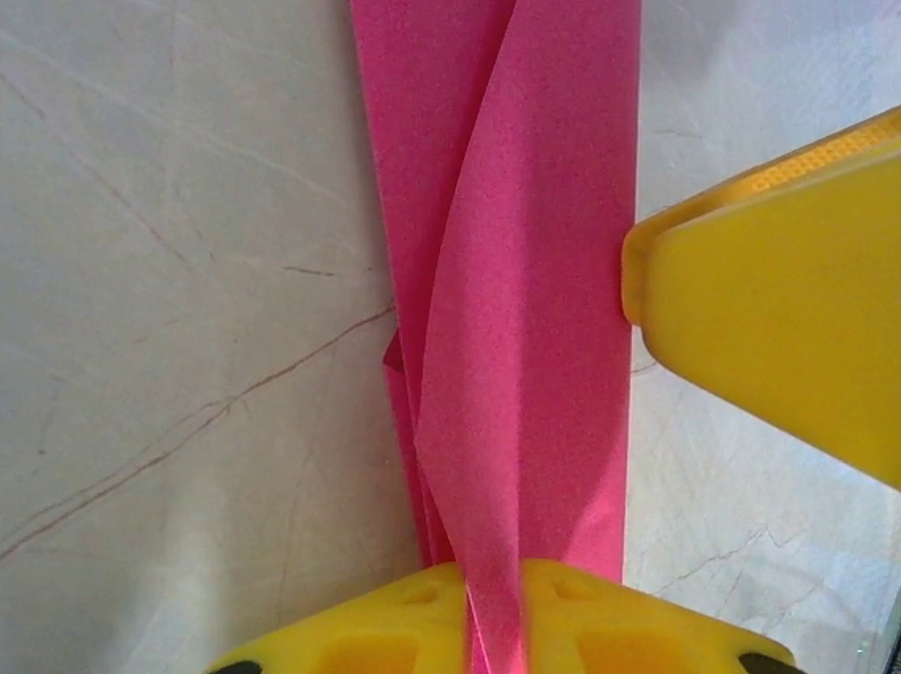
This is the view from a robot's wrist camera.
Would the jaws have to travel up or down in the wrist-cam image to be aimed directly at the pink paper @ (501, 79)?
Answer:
Up.
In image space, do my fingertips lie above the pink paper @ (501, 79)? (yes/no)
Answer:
No.
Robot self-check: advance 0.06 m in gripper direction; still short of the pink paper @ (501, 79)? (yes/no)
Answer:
No.
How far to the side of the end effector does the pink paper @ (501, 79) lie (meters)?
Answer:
Right by 0.001 m.
